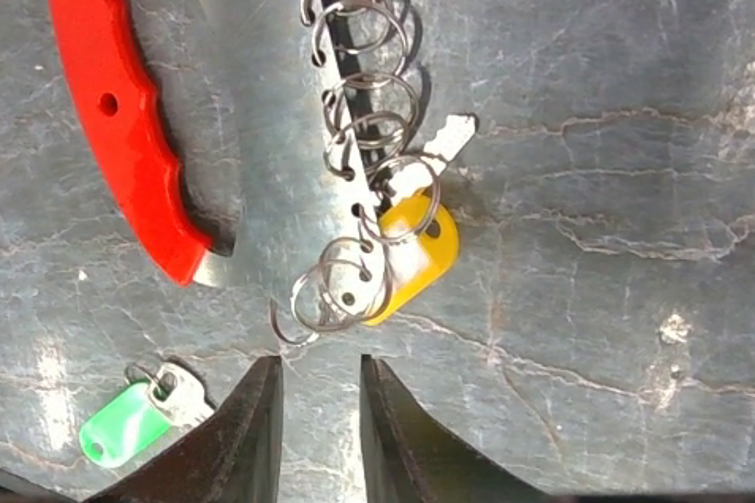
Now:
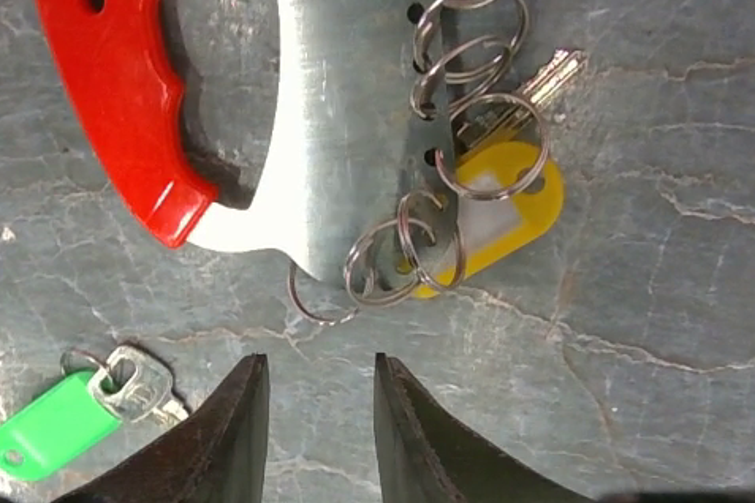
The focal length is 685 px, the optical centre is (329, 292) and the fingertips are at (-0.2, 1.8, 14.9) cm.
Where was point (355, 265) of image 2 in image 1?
[313, 298]
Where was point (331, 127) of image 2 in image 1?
[281, 189]
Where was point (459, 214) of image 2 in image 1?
[383, 255]
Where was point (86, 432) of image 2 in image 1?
[147, 430]
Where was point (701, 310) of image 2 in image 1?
[620, 337]
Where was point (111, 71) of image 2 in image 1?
[127, 155]
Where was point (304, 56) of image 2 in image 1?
[254, 134]
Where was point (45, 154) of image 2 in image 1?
[99, 215]
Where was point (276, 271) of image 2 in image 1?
[265, 303]
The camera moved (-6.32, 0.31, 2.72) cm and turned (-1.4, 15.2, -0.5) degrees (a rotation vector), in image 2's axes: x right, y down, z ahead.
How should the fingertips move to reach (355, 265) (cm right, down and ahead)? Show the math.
In image 1: (313, 298)
Lens distortion: small
Without the rotation = (313, 298) rotated by (1.4, -15.2, 0.5) degrees = (126, 280)
Shift in x = 126 - 355 = -229 px
Pixels from centre = 126 - 329 = -203 px
Depth = (focal length * move right - pixels from centre * move ahead) / shift = (685 * (-6.32) - (-203) * 2.72) / (-229) = (-4329.2 - (-552.16)) / (-229) = -3777.04 / (-229) = 16.5 cm
Right of the camera = (x - centre x) * depth / focal length = (355 - 329) * 16.5 / 685 = 0.6 cm
Down from the camera = (y - centre y) * depth / focal length = (265 - 292) * 16.5 / 685 = -0.7 cm
From the fingertips = (right, down, depth) - fingertips = (0.6, -0.7, 16.5) - (-0.2, 1.8, 14.9) = (0.8, -2.5, 1.6) cm
If I closed now, would that point be between the fingertips? no
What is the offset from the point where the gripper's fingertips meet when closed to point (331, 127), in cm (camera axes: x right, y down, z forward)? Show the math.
In image 1: (281, 189)
Lens distortion: small
Without the rotation = (281, 189) rotated by (1.4, -15.2, 0.5) degrees = (91, 164)
Shift in x = 91 - 331 = -240 px
Pixels from centre = 91 - 329 = -238 px
Depth = (focal length * move right - pixels from centre * move ahead) / shift = (685 * (-6.32) - (-238) * 2.72) / (-240) = (-4329.2 - (-647.36)) / (-240) = -3681.84 / (-240) = 15.3 cm
Right of the camera = (x - centre x) * depth / focal length = (331 - 329) * 15.3 / 685 = 0.0 cm
Down from the camera = (y - centre y) * depth / focal length = (127 - 292) * 15.3 / 685 = -3.7 cm
From the fingertips = (right, down, depth) - fingertips = (0.0, -3.7, 15.3) - (-0.2, 1.8, 14.9) = (0.2, -5.5, 0.4) cm
If I closed now, would that point be between the fingertips? no
